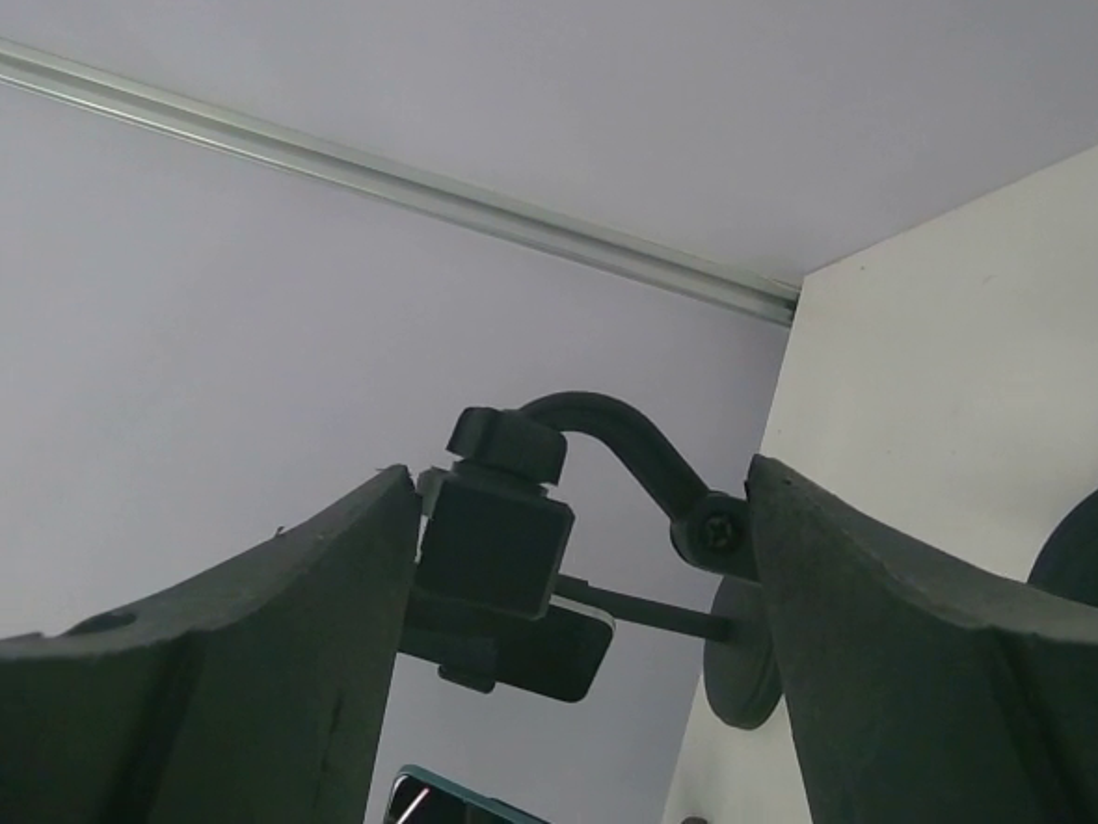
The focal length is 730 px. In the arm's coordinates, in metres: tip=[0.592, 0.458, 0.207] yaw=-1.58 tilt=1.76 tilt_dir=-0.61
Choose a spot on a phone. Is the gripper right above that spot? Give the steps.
Phone: at (425, 797)
Spot straight below the gripper: (583, 472)
Offset right in the image: about -0.318 m
Offset up in the image: about 0.224 m (measured in the arm's xy plane; from this camera angle, the point appears below the landing spot)
Image right, in the arm's axes = (cos(yaw), sin(yaw)) = (cos(-1.58), sin(-1.58)) = (-0.009, -1.000)
Image up, in the arm's axes = (-sin(yaw), cos(yaw)) = (1.000, -0.009)
Move = offset right * image right + offset up * image up = -0.318 * (-0.009, -1.000) + 0.224 * (1.000, -0.009) = (0.227, 0.316) m
Target = tip + move = (0.592, 0.458) + (0.227, 0.316) = (0.819, 0.774) m
Distance to move = sqrt(0.227^2 + 0.316^2) = 0.389 m
Lined up (within 0.02 m)? 0.389 >= 0.02, so no
